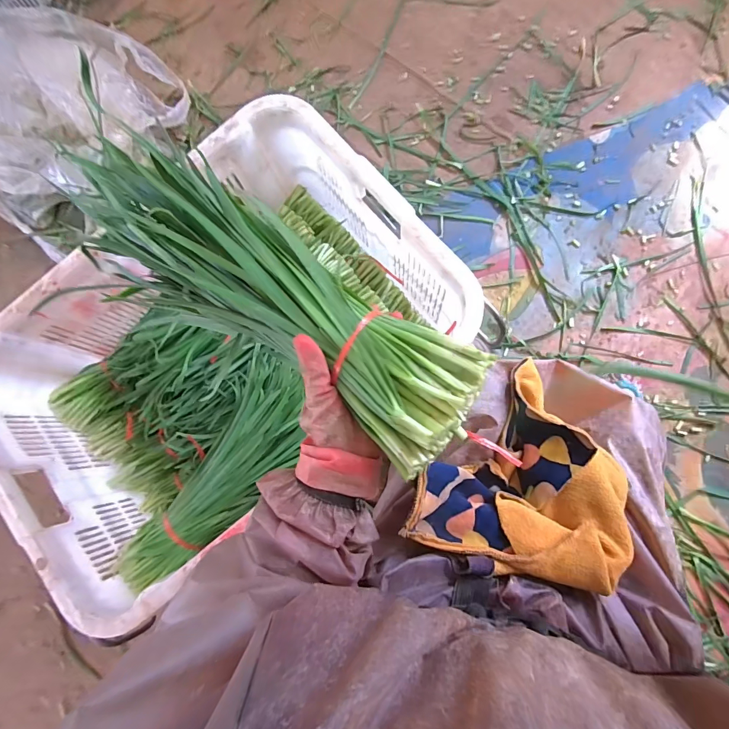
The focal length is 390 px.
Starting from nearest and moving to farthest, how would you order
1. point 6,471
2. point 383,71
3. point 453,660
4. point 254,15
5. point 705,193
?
point 453,660, point 6,471, point 705,193, point 383,71, point 254,15

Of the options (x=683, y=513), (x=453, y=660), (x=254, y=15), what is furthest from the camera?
(x=254, y=15)

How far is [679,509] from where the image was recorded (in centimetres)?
73.4

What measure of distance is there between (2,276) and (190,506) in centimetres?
102.5

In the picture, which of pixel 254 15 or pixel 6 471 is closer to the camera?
pixel 6 471

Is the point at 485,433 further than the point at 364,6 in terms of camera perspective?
No

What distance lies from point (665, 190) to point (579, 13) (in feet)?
1.672

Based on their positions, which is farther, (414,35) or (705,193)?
(414,35)

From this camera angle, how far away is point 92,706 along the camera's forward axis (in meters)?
0.191

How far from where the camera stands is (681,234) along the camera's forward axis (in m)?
0.856

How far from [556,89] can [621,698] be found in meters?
1.186

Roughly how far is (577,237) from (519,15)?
63.4 cm

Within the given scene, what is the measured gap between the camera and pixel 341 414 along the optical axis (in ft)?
1.031

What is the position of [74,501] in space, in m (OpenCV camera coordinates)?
(-0.468, 0.227, 0.641)

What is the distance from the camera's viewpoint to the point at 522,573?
348 millimetres

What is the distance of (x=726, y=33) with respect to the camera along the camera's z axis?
0.959 meters

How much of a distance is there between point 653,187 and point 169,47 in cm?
131.6

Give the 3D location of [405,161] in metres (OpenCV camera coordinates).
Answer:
(0.102, -0.482, 0.987)

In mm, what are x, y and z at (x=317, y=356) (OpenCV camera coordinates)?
(-34, -4, 298)

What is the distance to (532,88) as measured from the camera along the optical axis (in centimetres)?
98.7

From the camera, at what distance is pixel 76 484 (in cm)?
66.4

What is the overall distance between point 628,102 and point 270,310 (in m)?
1.091

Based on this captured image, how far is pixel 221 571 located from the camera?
12.86 inches
